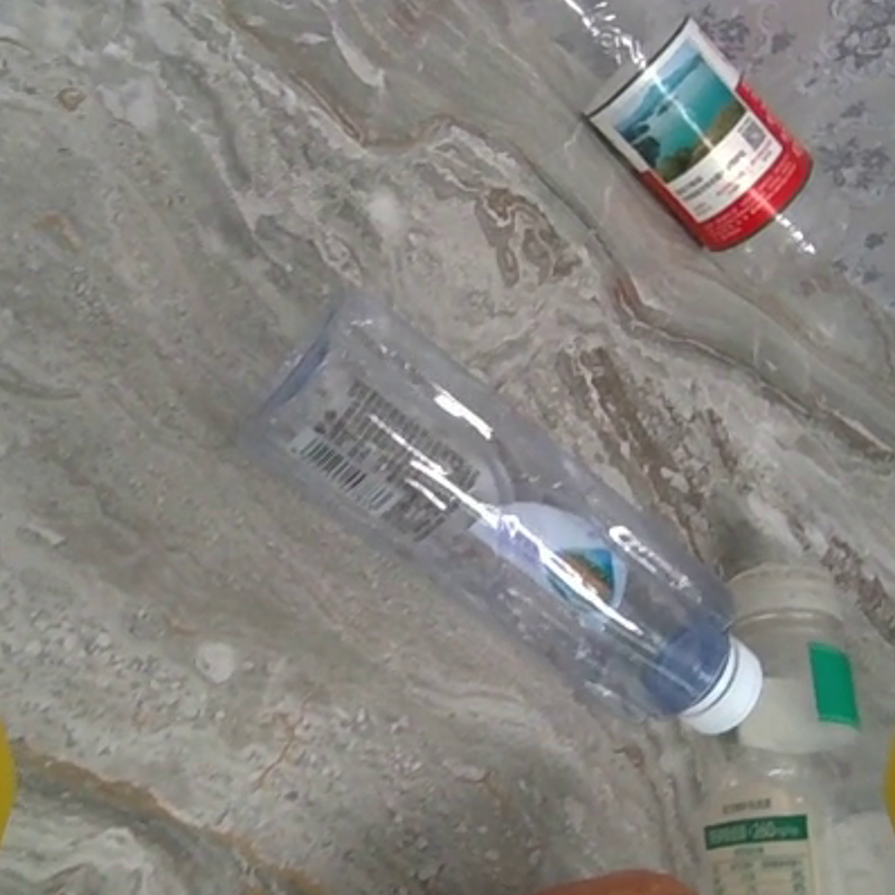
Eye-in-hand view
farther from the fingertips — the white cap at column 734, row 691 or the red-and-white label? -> The red-and-white label.
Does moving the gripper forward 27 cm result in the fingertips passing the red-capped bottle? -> No.
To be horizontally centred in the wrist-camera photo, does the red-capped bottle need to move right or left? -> Left.
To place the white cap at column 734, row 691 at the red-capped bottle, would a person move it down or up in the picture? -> Up.
